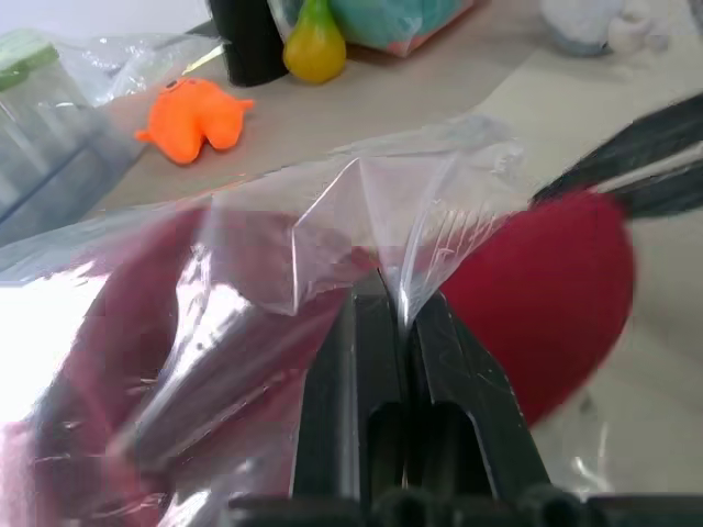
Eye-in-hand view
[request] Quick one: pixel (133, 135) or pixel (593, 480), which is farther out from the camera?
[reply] pixel (133, 135)
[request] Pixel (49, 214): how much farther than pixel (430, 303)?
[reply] 9.4 inches
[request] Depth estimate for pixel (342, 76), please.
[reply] 16.8 inches
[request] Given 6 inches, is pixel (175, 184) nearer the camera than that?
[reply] nope
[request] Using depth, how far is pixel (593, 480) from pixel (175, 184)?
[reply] 13.2 inches
